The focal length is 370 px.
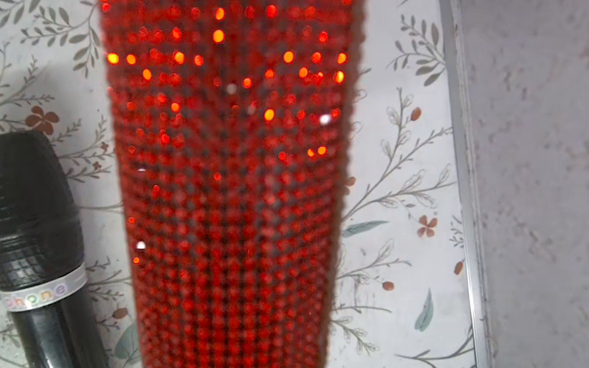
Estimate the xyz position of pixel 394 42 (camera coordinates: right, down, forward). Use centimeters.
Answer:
(5.4, -7.4, 23.0)

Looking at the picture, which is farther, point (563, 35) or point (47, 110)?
point (563, 35)

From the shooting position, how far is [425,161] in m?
0.242

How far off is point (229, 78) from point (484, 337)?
0.352 m

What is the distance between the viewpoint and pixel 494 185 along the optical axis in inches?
11.85

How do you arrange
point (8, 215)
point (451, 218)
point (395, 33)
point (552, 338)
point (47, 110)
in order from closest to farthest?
point (8, 215)
point (47, 110)
point (395, 33)
point (451, 218)
point (552, 338)

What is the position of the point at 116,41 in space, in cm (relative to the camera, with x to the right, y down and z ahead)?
(-2.6, -2.0, 5.2)

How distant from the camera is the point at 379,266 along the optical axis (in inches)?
9.30

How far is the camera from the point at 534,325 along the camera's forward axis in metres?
0.292

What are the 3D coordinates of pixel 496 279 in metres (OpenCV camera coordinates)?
(0.155, 0.073, 0.315)

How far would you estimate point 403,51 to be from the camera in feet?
0.763

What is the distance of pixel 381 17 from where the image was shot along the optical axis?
226 mm

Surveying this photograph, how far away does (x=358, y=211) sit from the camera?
229 millimetres

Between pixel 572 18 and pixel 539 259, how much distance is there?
0.459 ft

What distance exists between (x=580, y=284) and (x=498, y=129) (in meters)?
0.105

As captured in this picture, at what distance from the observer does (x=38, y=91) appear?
0.169 m

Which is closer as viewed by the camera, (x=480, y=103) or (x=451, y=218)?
(x=451, y=218)

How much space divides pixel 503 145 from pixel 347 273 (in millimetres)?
146

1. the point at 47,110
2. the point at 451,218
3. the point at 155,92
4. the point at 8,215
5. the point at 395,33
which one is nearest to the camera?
the point at 155,92

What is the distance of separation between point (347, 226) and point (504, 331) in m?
0.182

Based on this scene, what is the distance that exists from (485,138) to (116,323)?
28.2 cm

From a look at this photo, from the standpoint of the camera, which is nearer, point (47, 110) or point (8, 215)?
point (8, 215)

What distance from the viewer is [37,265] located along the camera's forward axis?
13.9cm
